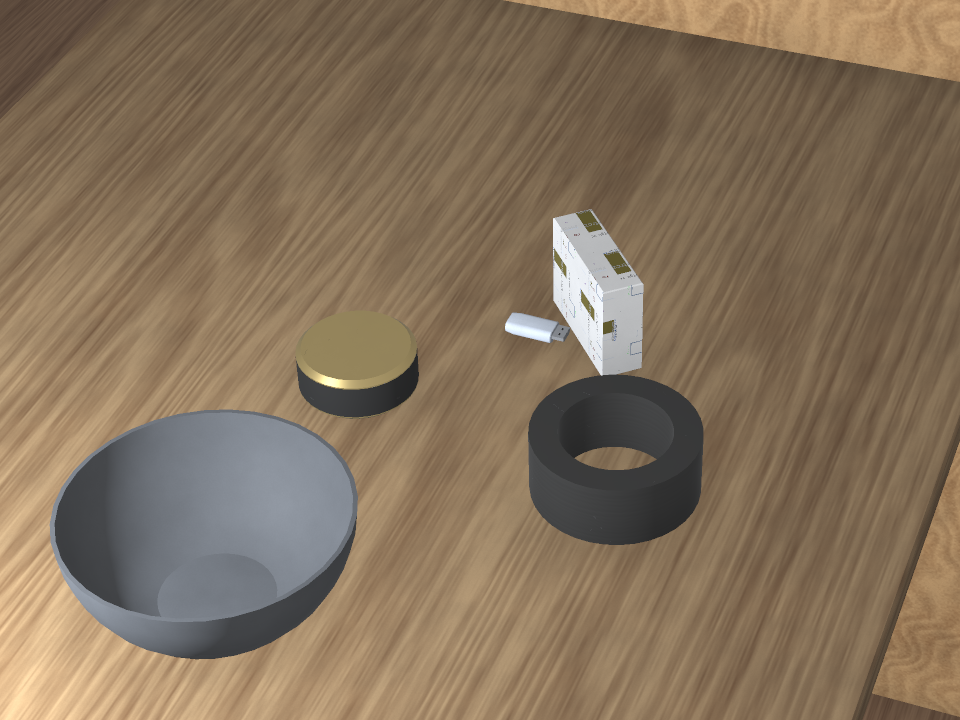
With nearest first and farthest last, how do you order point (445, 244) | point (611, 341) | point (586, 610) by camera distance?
point (586, 610) → point (611, 341) → point (445, 244)

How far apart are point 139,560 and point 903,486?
0.502 m

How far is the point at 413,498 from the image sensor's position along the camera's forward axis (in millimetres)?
1453

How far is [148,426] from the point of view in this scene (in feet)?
4.588

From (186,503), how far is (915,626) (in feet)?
3.417

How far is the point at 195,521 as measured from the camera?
142.1cm

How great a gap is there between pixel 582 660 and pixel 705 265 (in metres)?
0.410

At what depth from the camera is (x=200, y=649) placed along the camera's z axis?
1.289 metres

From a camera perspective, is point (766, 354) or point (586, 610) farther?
point (766, 354)

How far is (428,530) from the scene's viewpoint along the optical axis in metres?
1.429

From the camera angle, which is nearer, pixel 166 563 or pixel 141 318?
pixel 166 563

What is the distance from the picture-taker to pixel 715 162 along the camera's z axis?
1744mm

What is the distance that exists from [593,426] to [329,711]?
11.21 inches

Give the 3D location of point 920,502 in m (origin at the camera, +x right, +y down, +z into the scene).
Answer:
(0.289, 0.094, 1.436)

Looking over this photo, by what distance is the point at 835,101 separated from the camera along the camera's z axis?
1.807 m

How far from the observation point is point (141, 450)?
1.404 m

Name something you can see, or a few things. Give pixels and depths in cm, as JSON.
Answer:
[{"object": "can", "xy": [357, 364], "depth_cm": 150.8}]

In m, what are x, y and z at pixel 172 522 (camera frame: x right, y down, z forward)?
(-0.199, 0.105, 1.417)
